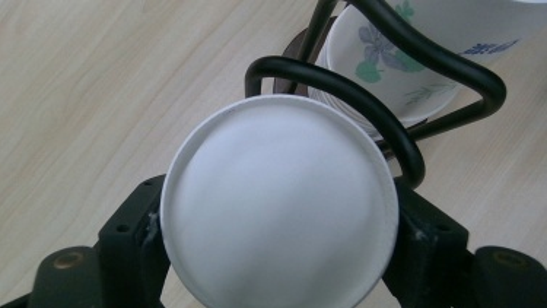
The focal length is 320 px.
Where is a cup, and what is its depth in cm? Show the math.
Position in the image: (279, 208)
Endpoints: (196, 297), (362, 130)
Apparent span = sqrt((362 - 196)^2 + (297 - 130)^2) = 235 px
True span: about 5.7 cm
Distance from the camera = focal length * true span / apparent span = 320 * 5.7 / 235 = 7.8 cm
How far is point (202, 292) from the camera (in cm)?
7.7
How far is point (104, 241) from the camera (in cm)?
6.8
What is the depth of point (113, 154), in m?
0.226
